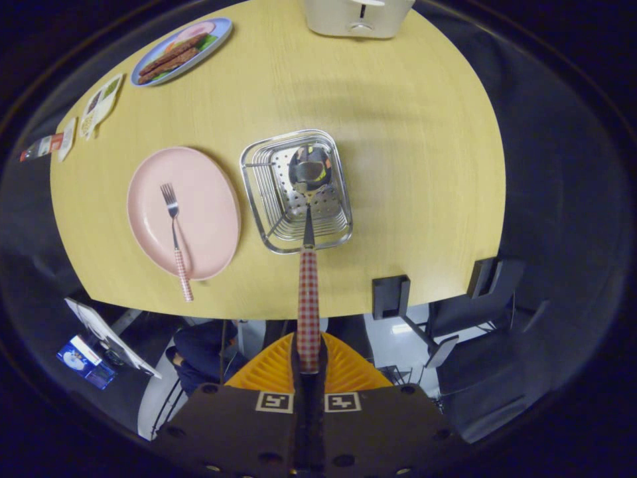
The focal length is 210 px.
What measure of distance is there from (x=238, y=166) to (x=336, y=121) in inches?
5.19

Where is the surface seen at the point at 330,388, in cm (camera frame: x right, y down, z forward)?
(0.6, 7.6, 7.1)

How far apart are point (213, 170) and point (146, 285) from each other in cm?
30.7

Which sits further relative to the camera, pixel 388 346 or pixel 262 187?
pixel 388 346

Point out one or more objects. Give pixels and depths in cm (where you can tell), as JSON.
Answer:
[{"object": "fork", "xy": [176, 239], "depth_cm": 25.5}, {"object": "spoon", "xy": [308, 292]}, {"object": "yellow wooden table", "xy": [403, 166], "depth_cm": 23.0}, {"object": "wire cutlery holder", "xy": [257, 162]}, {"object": "white toaster", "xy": [358, 16]}, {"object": "pink plate", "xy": [211, 206], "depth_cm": 24.9}]

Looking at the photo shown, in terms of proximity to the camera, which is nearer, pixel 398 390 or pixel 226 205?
pixel 398 390

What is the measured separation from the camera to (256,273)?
29.3cm

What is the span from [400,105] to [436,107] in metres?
0.055

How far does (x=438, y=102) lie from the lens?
0.189 metres

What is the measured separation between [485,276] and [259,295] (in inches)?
14.73

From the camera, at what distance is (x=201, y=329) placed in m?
0.998

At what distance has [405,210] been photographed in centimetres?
25.3

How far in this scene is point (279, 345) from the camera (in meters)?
0.114

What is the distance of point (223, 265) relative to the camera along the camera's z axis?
0.863 feet

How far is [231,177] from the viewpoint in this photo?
238 millimetres

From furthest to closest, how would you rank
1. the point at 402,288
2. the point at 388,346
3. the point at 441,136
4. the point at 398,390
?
1. the point at 388,346
2. the point at 402,288
3. the point at 441,136
4. the point at 398,390

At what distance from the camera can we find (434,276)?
0.960 feet

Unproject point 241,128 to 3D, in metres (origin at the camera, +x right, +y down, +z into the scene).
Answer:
(-0.092, -0.154, 0.213)
